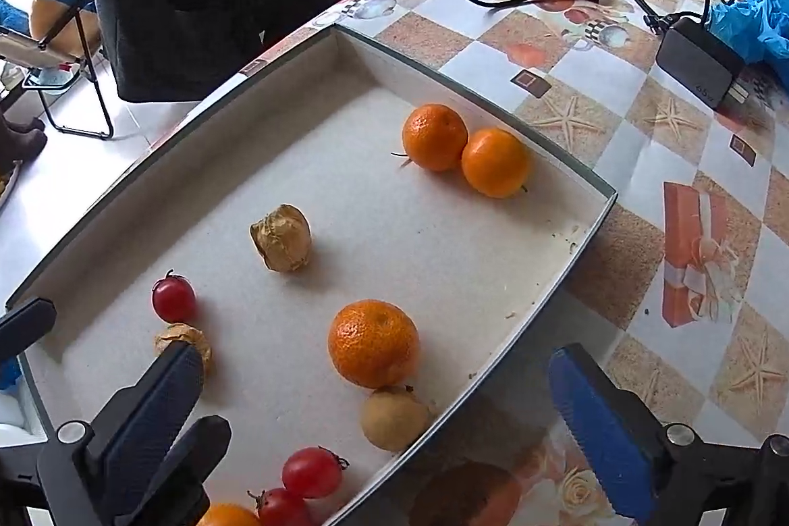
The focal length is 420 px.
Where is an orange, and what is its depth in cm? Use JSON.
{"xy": [370, 337], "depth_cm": 15.6}
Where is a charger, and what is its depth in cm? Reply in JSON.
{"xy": [693, 57], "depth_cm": 22.2}
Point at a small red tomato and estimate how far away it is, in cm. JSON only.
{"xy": [310, 471], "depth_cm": 14.2}
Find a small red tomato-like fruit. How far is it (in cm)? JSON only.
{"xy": [285, 514], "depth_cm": 13.7}
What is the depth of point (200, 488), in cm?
9.1
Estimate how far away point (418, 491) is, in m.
0.153
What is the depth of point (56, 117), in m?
1.211
